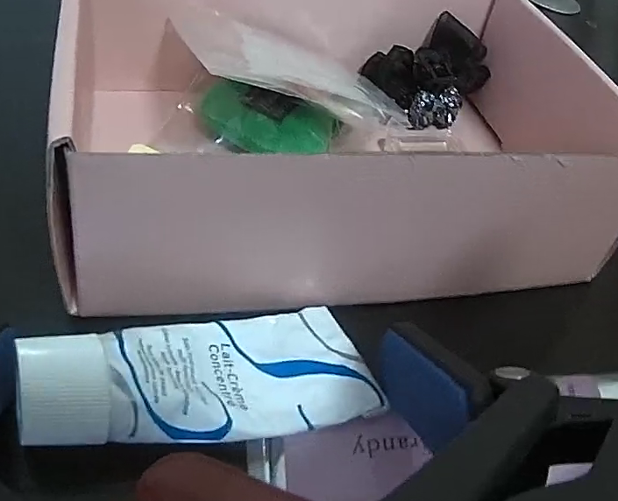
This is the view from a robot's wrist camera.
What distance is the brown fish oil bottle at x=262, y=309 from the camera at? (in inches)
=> Not found
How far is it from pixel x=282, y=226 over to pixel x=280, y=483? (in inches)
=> 2.4
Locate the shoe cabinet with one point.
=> Shoe cabinet not found
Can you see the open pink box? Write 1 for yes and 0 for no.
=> 1
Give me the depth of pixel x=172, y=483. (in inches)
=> 4.7
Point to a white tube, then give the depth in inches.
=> x=198, y=387, 5.6 inches
